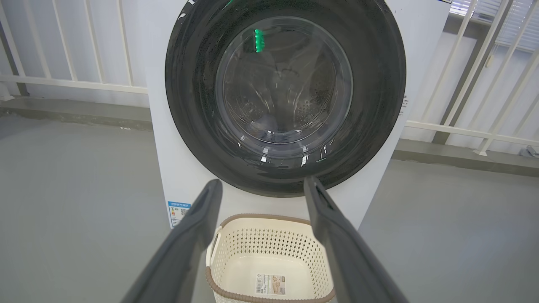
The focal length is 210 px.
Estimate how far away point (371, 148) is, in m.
0.45
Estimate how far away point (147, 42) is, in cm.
38.9
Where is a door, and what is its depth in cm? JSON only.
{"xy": [193, 105], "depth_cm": 43.5}
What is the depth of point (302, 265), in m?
0.57
